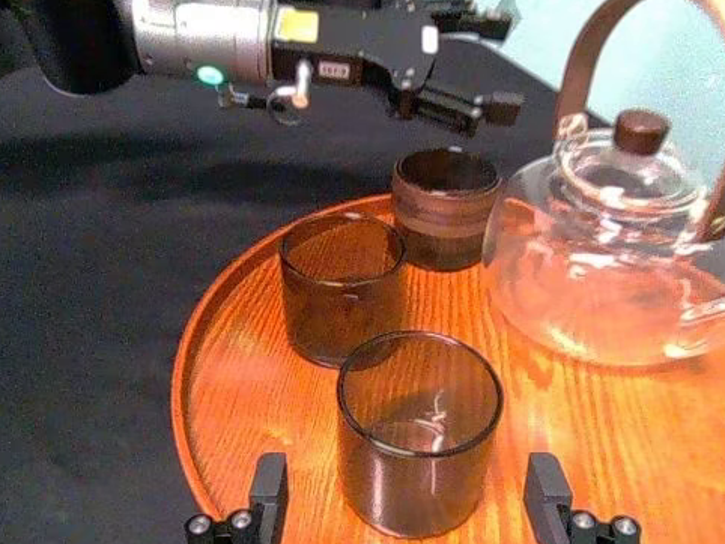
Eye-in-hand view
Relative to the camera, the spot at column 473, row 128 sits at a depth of 33.9 cm.
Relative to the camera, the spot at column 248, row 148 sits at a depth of 55.3 cm.
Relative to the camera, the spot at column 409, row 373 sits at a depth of 26.9 cm.
